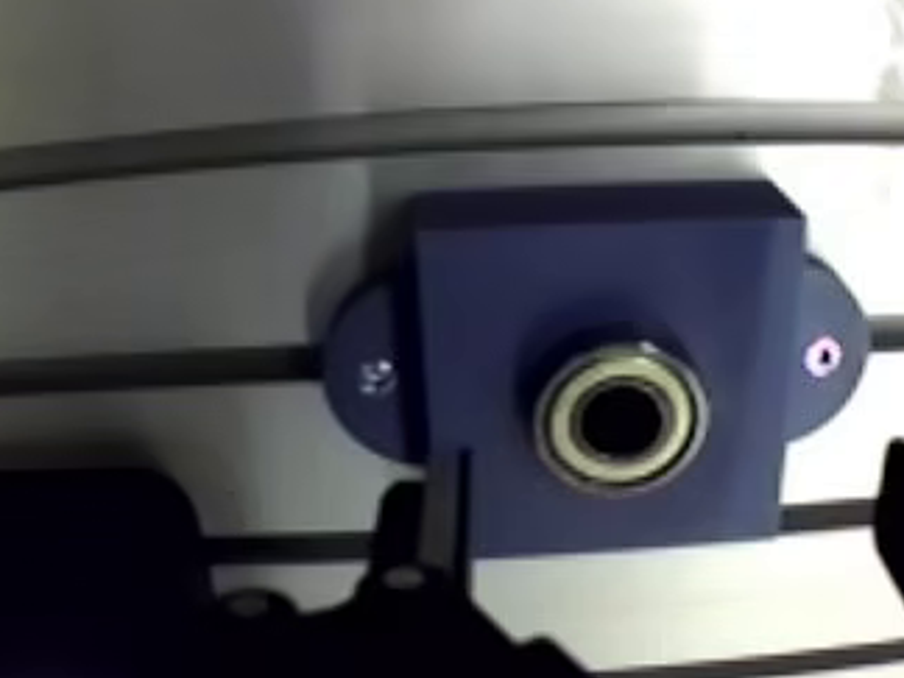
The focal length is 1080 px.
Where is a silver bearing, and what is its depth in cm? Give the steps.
Pixel: (620, 414)
Edge pixels: (537, 418), (707, 418)
Size in the image = 707 − 537 = 170 px
Physical size ≈ 3.3 cm
Distance = focal length × physical size / size in the image = 1080 × 3.3 / 170 = 21.0 cm
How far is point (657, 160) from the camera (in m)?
0.22
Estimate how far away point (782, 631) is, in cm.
27.5
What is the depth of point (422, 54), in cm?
20.4
